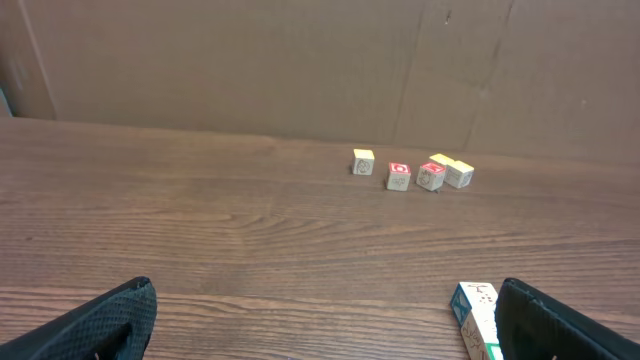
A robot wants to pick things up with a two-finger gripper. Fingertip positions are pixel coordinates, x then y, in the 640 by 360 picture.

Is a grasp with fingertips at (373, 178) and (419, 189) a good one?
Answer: Yes

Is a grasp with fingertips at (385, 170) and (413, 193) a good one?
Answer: Yes

